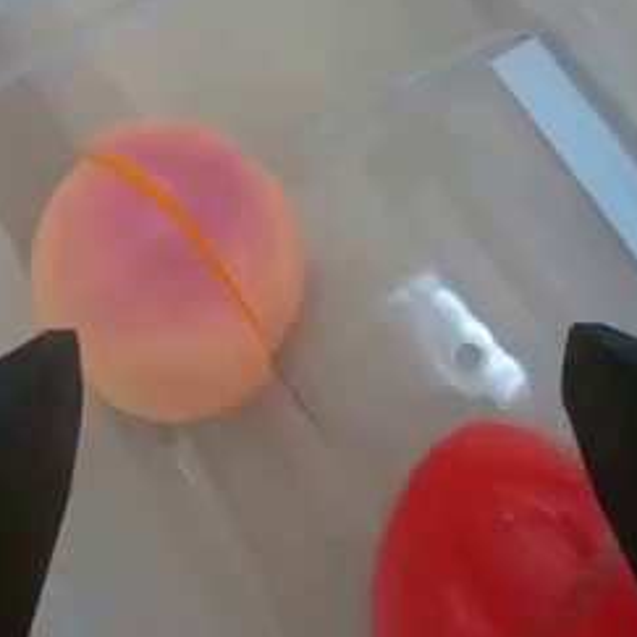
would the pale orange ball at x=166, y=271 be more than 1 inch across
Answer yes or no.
yes
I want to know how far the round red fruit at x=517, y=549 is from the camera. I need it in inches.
4.6
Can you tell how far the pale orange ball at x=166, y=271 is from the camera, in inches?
5.6
